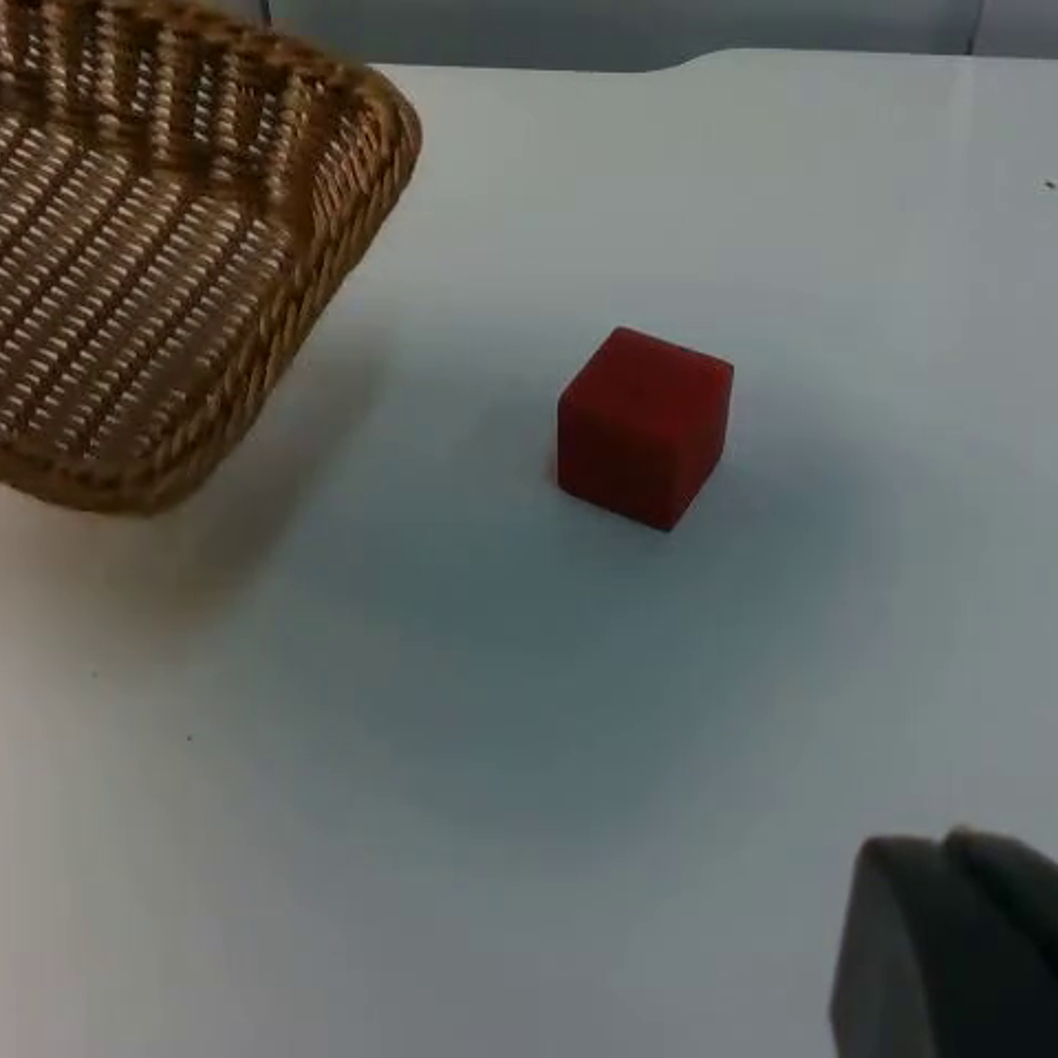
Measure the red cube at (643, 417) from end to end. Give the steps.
True size ≈ 6.5 cm
Endpoints: (612, 509), (669, 344)
Size in pixels = √((669 - 612)² + (509 - 344)²) = 175 px
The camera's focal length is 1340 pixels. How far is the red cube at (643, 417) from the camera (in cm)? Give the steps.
Distance from the camera = focal length × true size / size in pixels = 1340 × 6.5 / 175 = 49.8 cm
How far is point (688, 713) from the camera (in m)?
0.459
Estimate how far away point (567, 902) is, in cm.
41.5
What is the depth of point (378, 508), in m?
0.532
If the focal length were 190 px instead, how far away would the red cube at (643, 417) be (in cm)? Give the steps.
Distance from the camera = focal length × true size / size in pixels = 190 × 6.5 / 175 = 7.1 cm
